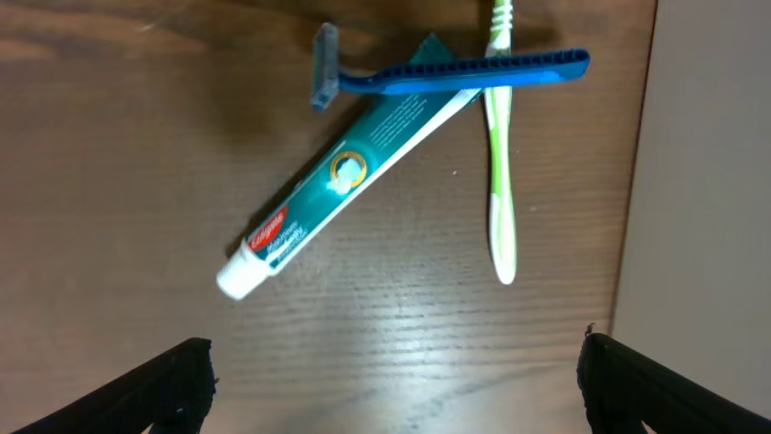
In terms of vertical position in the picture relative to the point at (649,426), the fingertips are further up.
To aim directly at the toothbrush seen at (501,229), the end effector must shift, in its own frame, down.
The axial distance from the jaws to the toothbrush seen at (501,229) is 10.7 cm.
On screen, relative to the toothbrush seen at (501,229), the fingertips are lower.
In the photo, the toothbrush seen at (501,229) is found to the right of the gripper.
